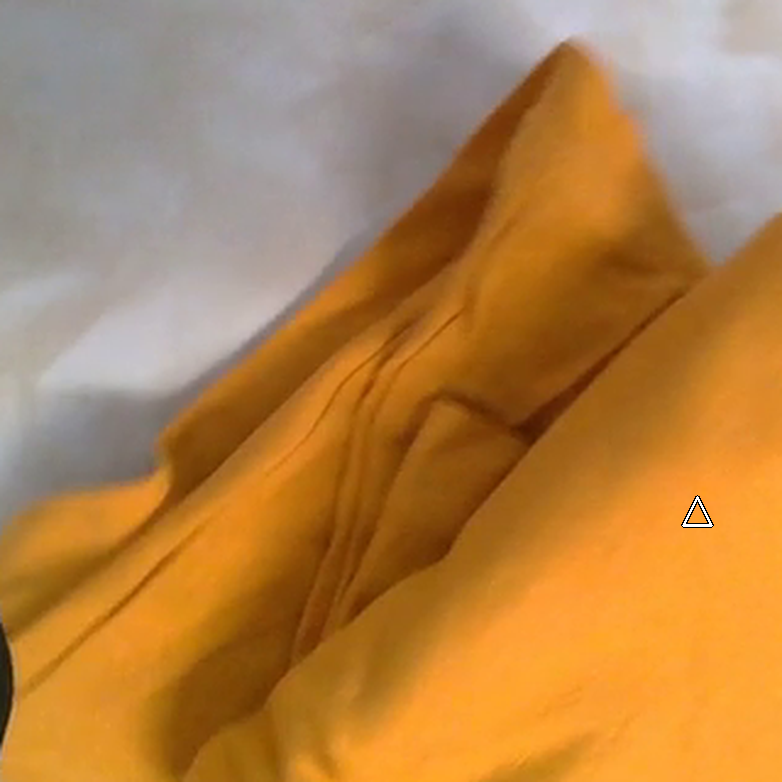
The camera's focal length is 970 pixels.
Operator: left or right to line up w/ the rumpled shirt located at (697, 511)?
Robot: right
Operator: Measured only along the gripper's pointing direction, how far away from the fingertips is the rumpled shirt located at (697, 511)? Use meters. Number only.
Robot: 0.06
